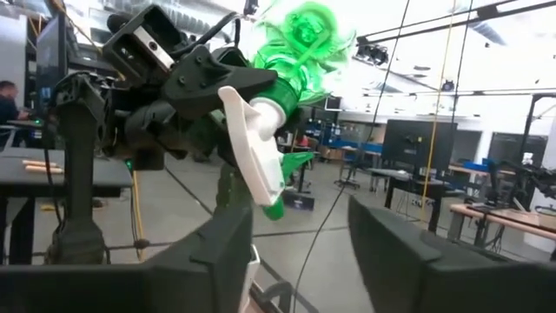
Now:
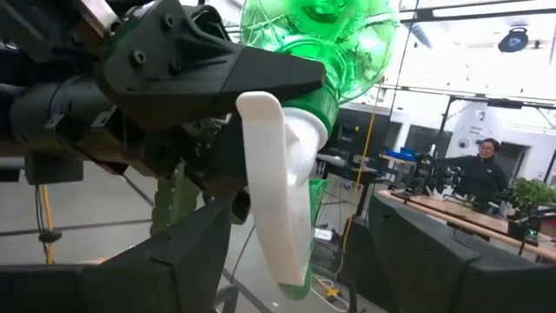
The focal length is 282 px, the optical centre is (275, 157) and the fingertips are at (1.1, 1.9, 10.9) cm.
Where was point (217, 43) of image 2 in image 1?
[224, 68]
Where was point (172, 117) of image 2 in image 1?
[200, 111]
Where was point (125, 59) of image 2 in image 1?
[175, 81]
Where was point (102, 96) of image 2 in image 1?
[170, 106]
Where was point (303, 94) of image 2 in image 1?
[266, 89]
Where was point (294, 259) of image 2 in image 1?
[263, 186]
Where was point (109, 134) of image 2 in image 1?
[172, 127]
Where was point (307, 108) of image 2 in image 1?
[269, 97]
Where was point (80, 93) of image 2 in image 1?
[159, 107]
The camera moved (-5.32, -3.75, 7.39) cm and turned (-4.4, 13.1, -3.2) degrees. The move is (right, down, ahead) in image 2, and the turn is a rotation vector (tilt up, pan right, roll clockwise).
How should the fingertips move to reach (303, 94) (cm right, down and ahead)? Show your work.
Same point in image 1: (266, 89)
Lens distortion: small
With the camera's turn undone = (266, 89) rotated by (4.4, -13.1, 3.2) degrees = (204, 61)
Parallax in x = 204 - 303 = -99 px
Pixels from centre = 204 - 275 = -71 px
Depth = (focal length · move right - pixels from centre · move ahead) / parallax = (282 · (-5.32) - (-71) · 7.39) / (-99) = (-1500.24 - (-524.69)) / (-99) = -975.55 / (-99) = 9.9 cm
Right of the camera = (x - centre x) · depth / focal length = (303 - 275) · 9.9 / 282 = 1.0 cm
Down from the camera = (y - centre y) · depth / focal length = (94 - 157) · 9.9 / 282 = -2.2 cm
From the fingertips = (right, down, depth) - fingertips = (1.0, -2.2, 9.9) - (1.1, 1.9, 10.9) = (-0.1, -4.1, -1.0) cm
Between the fingers? no
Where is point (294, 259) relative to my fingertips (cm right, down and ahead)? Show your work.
Same point in image 1: (263, 186)
Lens distortion: small
With the camera's turn undone = (263, 186) rotated by (4.4, -13.1, 3.2) degrees = (196, 162)
Parallax in x = 196 - 294 = -98 px
Pixels from centre = 196 - 275 = -79 px
Depth = (focal length · move right - pixels from centre · move ahead) / parallax = (282 · (-5.32) - (-79) · 7.39) / (-98) = (-1500.24 - (-583.81)) / (-98) = -916.43 / (-98) = 9.4 cm
Right of the camera = (x - centre x) · depth / focal length = (294 - 275) · 9.4 / 282 = 0.6 cm
Down from the camera = (y - centre y) · depth / focal length = (259 - 157) · 9.4 / 282 = 3.4 cm
From the fingertips = (right, down, depth) - fingertips = (0.6, 3.4, 9.4) - (1.1, 1.9, 10.9) = (-0.5, 1.5, -1.5) cm
Between the fingers? yes
